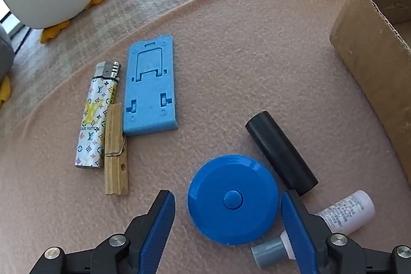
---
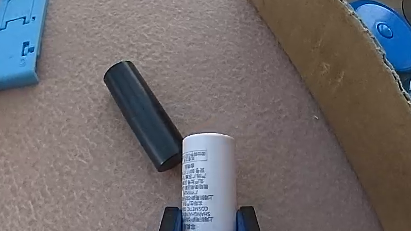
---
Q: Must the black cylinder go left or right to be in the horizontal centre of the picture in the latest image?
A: right
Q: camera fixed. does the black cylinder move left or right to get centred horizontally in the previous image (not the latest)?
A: left
